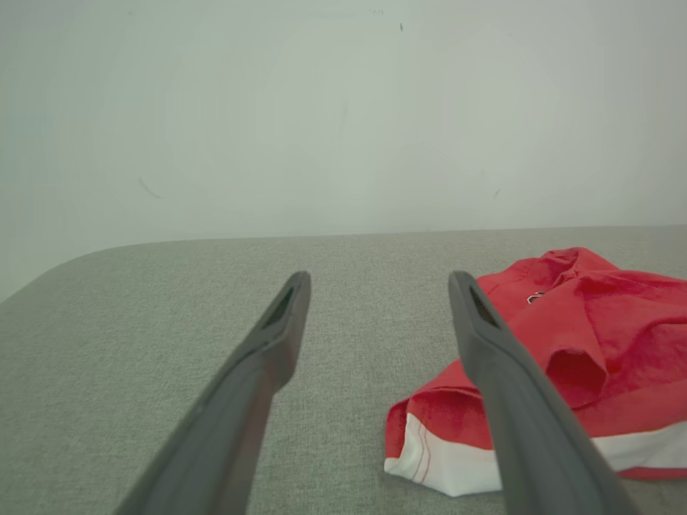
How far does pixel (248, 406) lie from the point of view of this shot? 7.0 cm.
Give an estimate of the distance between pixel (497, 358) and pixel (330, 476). 13.6 cm.
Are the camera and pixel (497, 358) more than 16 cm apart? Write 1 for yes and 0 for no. 0
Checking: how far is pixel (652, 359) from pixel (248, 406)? 21.6 cm.
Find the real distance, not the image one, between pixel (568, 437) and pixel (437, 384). 13.2 cm.
